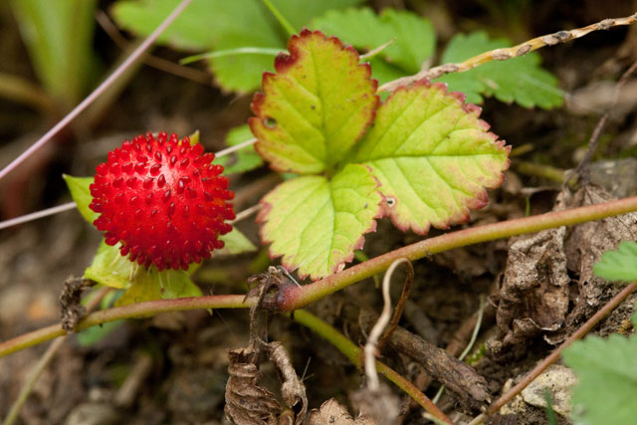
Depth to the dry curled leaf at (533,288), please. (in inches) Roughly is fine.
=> 3 in
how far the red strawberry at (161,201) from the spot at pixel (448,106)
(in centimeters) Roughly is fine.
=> 3 cm
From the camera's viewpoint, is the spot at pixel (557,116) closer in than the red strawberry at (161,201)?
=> No
